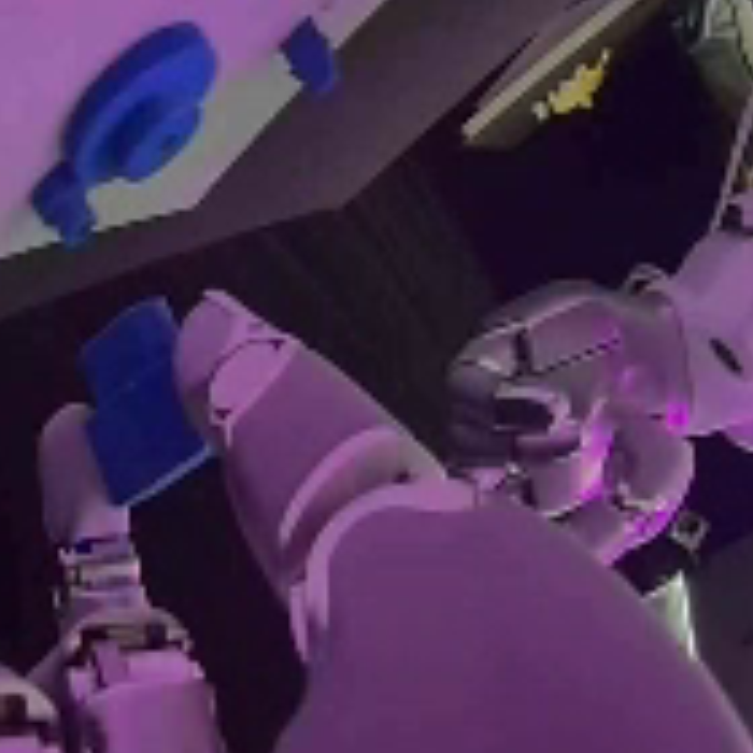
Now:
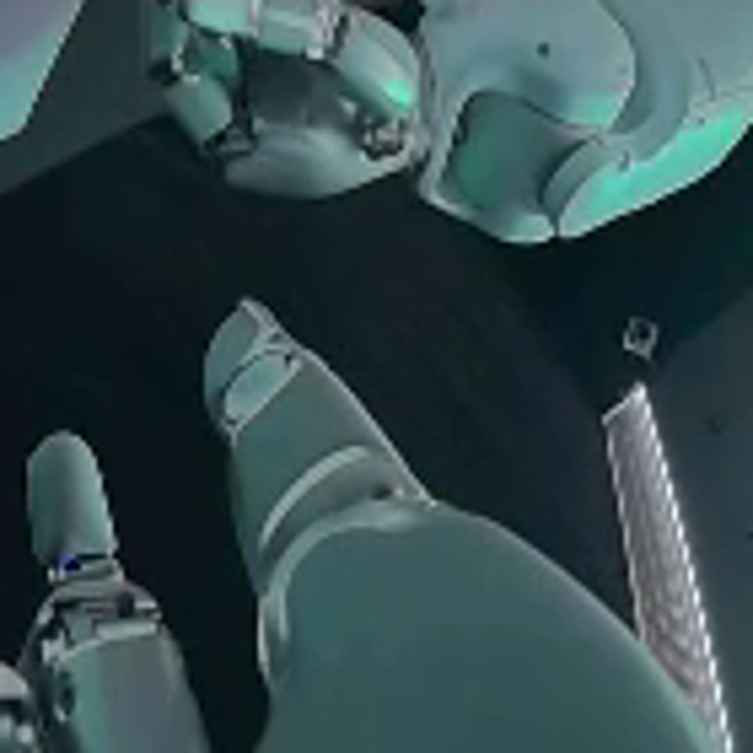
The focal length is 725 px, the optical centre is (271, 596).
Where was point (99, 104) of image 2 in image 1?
[261, 198]
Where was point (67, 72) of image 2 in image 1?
[252, 160]
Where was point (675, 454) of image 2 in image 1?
[708, 658]
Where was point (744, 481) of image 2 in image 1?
out of view
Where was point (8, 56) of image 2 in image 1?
[210, 131]
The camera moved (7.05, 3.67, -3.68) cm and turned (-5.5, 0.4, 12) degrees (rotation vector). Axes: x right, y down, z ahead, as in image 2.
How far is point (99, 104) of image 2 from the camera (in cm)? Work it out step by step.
Match in image 1: (261, 198)
Lens distortion: too large to triangulate
Depth ≈ 51.0 cm
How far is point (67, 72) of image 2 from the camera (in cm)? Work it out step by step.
Match in image 1: (252, 160)
Lens distortion: too large to triangulate
Depth ≈ 41.7 cm
